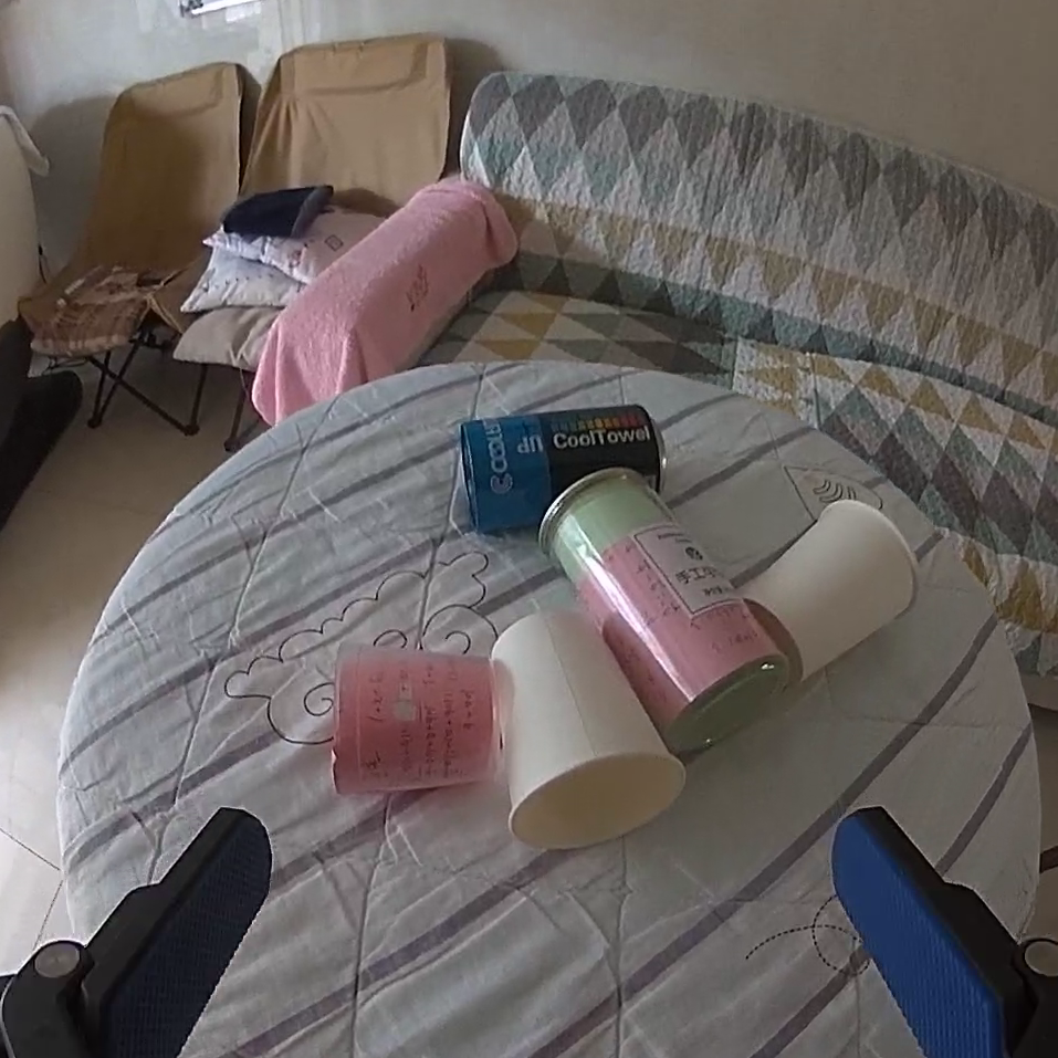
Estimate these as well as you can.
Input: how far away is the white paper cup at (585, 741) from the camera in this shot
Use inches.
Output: 9.9 in.
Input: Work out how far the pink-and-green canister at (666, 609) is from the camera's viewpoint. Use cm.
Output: 30.0 cm.
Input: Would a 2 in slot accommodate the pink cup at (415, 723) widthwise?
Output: No.
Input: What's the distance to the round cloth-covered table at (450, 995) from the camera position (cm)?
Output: 25.1 cm.
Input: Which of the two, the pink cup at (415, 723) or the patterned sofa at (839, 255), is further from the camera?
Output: The patterned sofa.
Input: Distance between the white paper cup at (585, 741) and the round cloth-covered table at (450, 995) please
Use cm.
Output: 12.4 cm.
